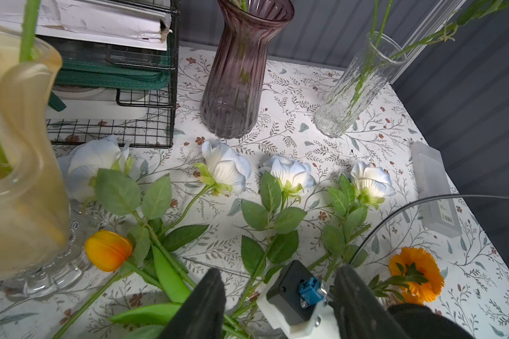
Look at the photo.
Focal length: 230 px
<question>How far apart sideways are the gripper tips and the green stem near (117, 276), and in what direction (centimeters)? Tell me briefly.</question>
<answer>Looks like 18.2 cm left.</answer>
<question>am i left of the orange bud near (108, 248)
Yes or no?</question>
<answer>no</answer>
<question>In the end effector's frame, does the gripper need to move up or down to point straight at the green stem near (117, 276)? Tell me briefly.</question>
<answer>Shift down.</answer>
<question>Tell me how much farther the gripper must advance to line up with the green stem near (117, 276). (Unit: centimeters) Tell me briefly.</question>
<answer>10.5 cm from the fingertips.</answer>
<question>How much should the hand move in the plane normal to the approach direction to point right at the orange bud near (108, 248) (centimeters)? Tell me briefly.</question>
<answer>Move 18.0 cm left and 10.8 cm down.</answer>
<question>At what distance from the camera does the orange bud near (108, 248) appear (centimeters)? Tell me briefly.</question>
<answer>The camera is 23.9 cm from the orange bud near (108, 248).</answer>
